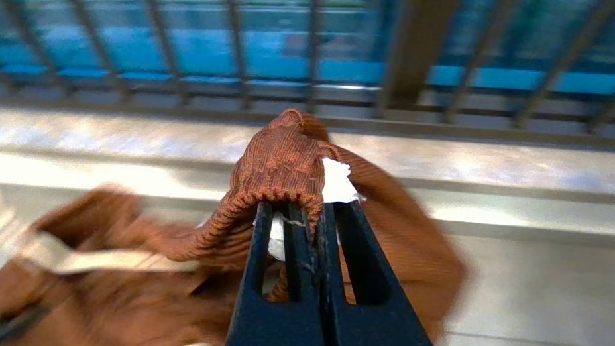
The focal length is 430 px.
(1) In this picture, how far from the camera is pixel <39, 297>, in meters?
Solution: Roughly 0.240 meters.
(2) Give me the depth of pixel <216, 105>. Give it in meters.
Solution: Around 0.824 meters.
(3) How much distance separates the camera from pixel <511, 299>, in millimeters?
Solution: Roughly 1062 millimeters from the viewpoint.
